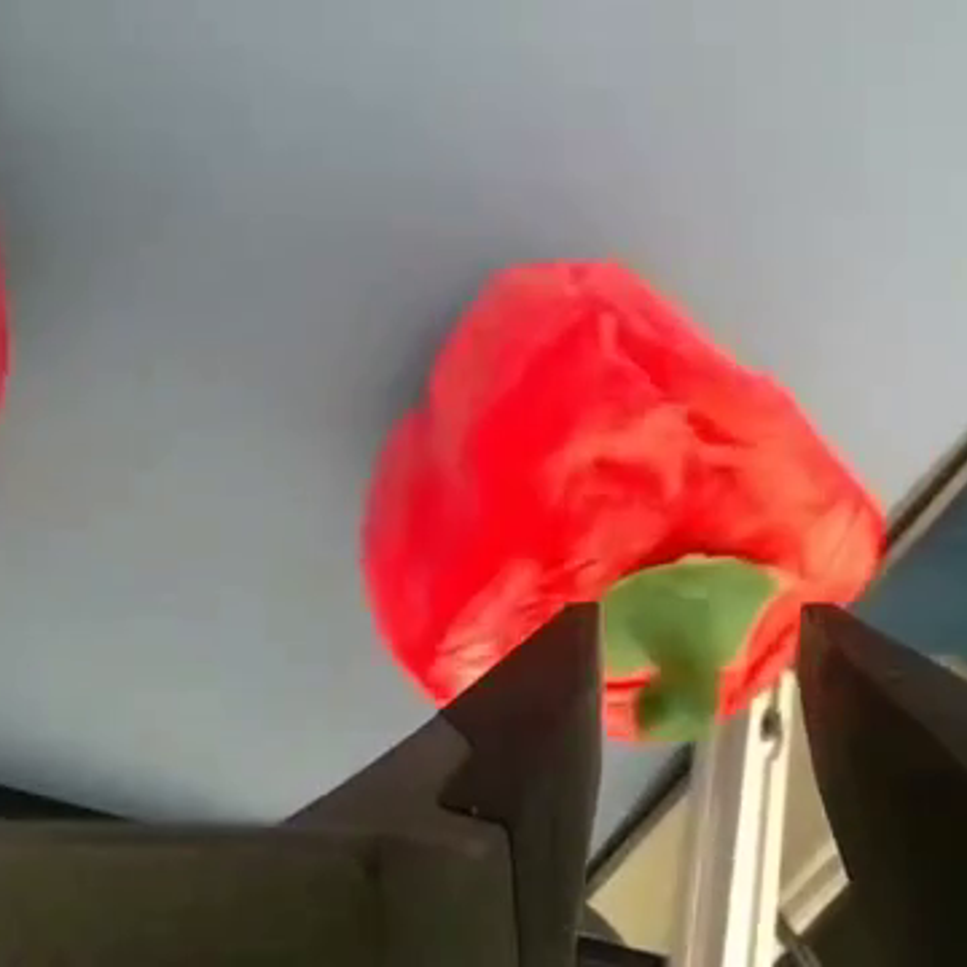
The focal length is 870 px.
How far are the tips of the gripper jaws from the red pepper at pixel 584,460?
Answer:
~0.027 m
